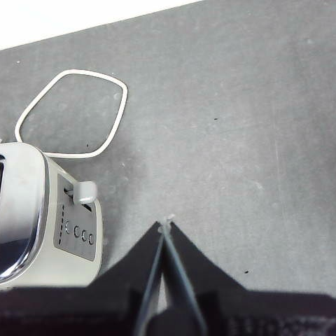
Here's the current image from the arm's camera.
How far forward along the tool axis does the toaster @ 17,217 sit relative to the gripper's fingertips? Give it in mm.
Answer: 154
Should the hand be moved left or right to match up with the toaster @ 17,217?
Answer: left
